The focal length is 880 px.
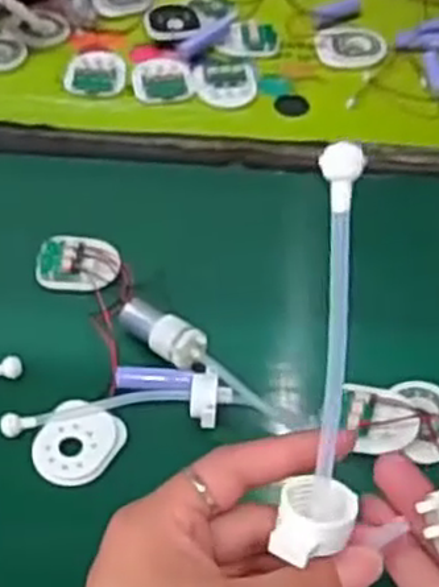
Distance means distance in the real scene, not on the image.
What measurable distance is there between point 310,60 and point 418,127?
11.6cm

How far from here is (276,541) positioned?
12.09 inches

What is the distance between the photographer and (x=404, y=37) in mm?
843

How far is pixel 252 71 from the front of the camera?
79.1cm

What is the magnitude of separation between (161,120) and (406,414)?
0.335m

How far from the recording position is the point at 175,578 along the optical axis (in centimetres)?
28.9

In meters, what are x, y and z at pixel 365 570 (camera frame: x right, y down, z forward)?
(0.053, 0.100, 0.316)

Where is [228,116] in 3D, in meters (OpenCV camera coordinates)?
(0.005, -0.141, 0.761)

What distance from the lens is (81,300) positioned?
0.619 meters

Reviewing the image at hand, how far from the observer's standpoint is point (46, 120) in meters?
0.741

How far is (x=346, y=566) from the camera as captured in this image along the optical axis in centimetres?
31.4

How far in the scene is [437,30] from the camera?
0.849 meters

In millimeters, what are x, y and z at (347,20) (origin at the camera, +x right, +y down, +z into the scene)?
(110, -240, 865)

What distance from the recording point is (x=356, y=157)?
304 mm
